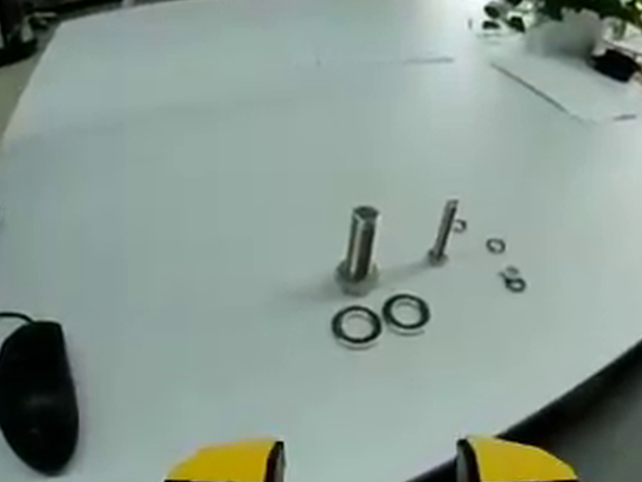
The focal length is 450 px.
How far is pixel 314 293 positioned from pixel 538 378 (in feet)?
0.579

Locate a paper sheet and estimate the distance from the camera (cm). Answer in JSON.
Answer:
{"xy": [570, 84], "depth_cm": 71.1}

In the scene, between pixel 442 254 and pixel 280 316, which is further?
pixel 442 254

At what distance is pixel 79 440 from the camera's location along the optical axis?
0.785 ft

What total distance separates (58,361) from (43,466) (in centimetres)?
7.4

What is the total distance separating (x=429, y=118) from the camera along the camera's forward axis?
55.3 cm

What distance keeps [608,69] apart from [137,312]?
100.0cm

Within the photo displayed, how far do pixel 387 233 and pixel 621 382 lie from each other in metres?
0.236

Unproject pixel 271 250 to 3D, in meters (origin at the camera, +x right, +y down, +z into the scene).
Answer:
(-0.040, 0.008, 0.368)

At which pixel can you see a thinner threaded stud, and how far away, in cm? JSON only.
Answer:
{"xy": [446, 231], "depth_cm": 34.6}

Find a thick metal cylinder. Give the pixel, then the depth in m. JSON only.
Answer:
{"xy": [359, 244], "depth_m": 0.312}

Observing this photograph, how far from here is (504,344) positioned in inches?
12.01

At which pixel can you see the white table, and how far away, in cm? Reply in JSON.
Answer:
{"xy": [207, 131], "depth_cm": 50.4}

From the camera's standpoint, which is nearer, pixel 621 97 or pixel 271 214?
pixel 271 214

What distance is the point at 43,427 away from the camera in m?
0.220

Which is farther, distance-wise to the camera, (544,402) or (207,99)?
(207,99)

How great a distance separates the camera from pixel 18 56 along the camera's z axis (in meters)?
2.999

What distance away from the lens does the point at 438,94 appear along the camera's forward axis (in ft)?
1.990

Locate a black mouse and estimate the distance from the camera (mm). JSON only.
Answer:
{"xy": [35, 393], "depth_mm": 231}

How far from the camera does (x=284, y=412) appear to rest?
0.872 ft

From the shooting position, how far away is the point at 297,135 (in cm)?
50.2

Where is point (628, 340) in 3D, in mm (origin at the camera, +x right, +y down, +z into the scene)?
(251, 83, 303)
